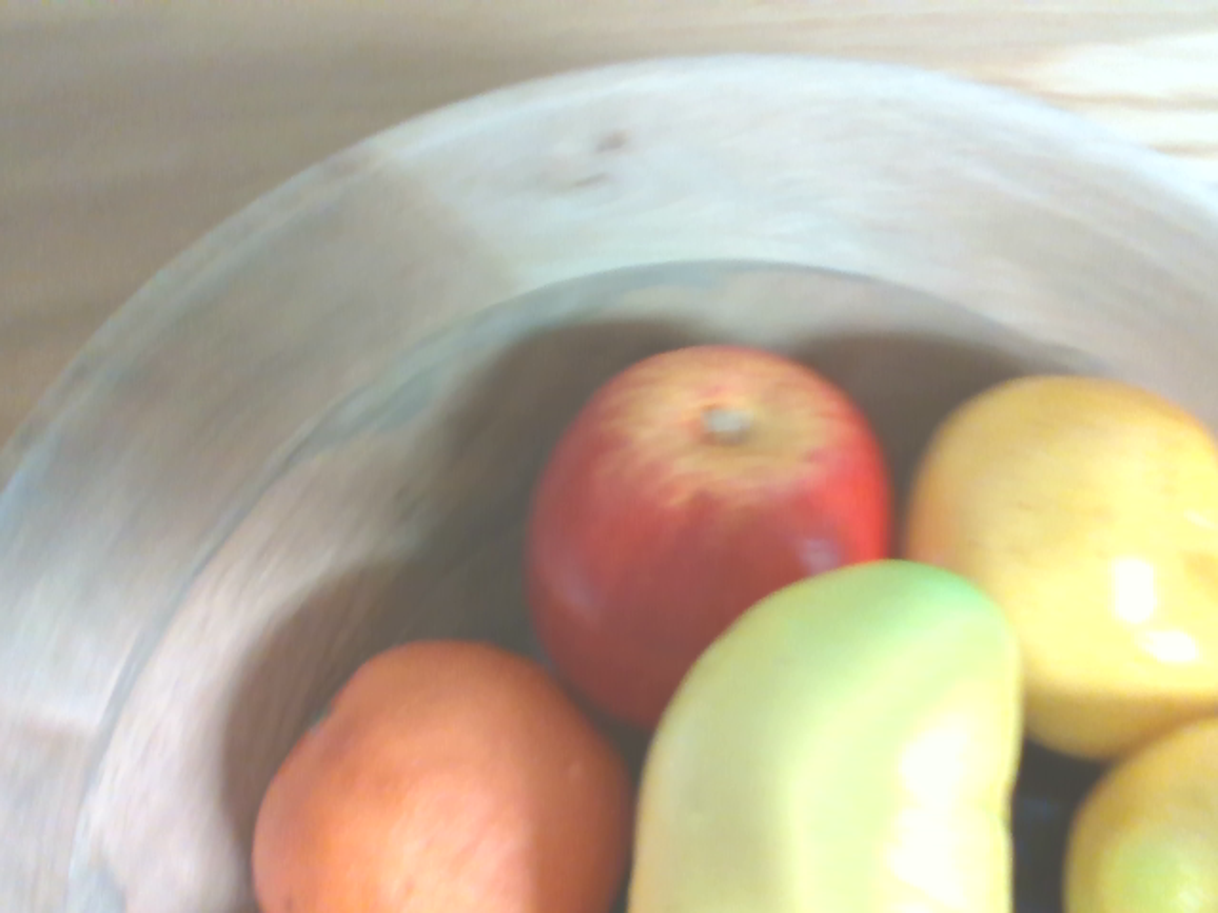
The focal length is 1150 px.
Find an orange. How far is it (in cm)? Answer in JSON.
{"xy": [453, 788], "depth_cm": 21.6}
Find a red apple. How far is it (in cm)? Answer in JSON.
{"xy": [716, 476], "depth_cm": 21.8}
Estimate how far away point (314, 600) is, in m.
0.262
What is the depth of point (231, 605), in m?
0.250
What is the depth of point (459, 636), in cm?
27.8
